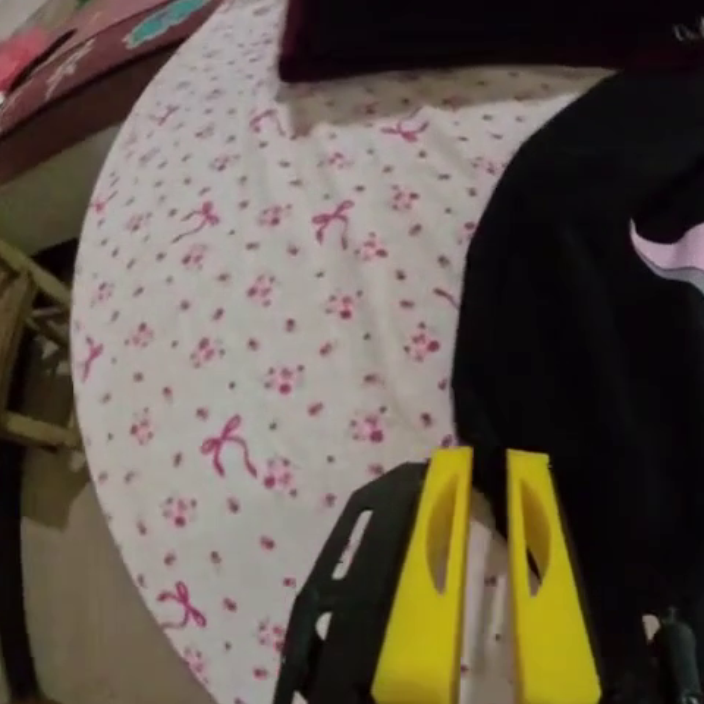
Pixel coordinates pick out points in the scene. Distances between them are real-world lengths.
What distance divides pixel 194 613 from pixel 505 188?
0.264 m

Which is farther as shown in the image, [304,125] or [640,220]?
[304,125]

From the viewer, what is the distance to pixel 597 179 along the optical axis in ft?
0.619

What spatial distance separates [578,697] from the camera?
0.042 meters

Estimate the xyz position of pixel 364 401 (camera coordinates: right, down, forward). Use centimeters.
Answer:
(0.5, 2.2, 18.7)

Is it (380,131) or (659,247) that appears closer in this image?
(659,247)

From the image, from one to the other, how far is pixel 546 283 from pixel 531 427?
71 mm

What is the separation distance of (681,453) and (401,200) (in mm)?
195

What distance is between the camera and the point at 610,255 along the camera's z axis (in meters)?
0.179

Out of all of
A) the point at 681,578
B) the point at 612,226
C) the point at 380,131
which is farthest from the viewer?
the point at 380,131

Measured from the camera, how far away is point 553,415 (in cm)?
16.2

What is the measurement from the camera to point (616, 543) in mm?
134

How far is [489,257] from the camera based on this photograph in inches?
7.77

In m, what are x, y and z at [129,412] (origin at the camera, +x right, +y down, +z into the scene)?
(-0.124, 0.026, 0.218)

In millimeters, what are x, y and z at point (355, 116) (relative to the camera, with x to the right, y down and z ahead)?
(-7, -156, 263)

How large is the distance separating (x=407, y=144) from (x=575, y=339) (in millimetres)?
157

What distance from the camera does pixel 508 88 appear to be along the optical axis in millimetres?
253

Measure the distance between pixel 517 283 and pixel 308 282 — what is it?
0.103 metres

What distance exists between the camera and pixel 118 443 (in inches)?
8.41

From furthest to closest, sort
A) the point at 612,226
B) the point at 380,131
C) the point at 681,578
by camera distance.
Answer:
1. the point at 380,131
2. the point at 612,226
3. the point at 681,578

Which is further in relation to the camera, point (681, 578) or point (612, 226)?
point (612, 226)

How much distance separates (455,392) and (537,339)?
0.046 m

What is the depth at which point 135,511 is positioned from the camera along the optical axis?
0.197m
